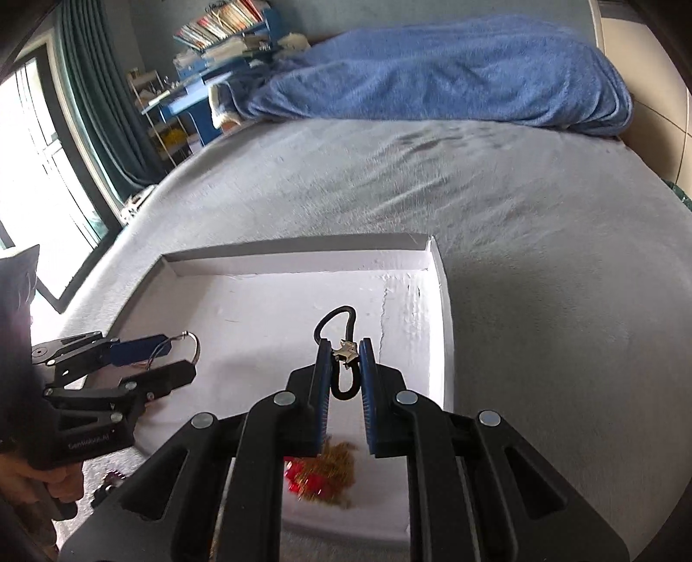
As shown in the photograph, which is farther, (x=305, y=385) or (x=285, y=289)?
(x=285, y=289)

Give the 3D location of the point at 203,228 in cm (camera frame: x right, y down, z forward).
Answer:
(-20.7, -8.2, 35.1)

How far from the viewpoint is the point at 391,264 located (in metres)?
0.204

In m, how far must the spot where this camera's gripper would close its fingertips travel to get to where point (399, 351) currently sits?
0.049

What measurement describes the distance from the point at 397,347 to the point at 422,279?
59 mm

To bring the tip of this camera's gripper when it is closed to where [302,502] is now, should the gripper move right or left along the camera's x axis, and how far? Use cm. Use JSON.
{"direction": "left", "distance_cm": 2.4}

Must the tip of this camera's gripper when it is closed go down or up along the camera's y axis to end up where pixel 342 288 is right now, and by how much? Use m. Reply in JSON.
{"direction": "up", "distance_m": 0.033}

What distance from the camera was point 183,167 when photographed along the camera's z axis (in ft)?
1.798

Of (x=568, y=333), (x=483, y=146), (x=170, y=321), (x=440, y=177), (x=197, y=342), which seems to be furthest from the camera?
(x=483, y=146)

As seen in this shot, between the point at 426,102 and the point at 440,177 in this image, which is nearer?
the point at 440,177

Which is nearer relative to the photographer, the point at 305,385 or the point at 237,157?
the point at 305,385

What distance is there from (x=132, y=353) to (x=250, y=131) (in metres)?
0.760

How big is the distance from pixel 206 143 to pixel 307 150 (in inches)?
57.54

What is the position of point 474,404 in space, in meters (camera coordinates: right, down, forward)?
(0.077, 0.071, 0.131)

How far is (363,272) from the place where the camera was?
21.4cm

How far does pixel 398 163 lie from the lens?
35.4cm

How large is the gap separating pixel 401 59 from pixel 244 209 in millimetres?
644

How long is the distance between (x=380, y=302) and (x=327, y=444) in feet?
0.341

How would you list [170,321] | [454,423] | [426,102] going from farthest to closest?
[426,102]
[170,321]
[454,423]

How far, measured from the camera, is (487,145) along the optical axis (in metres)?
0.368

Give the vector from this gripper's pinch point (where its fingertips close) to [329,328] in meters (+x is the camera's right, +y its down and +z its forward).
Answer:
(-0.010, -0.005, 0.058)

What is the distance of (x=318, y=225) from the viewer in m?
0.289

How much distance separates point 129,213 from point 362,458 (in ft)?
5.670

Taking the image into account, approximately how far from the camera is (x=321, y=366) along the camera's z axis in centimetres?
9.6

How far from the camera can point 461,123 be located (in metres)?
0.500

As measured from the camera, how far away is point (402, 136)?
44.1cm

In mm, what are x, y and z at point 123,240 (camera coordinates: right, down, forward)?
(-454, -90, 406)
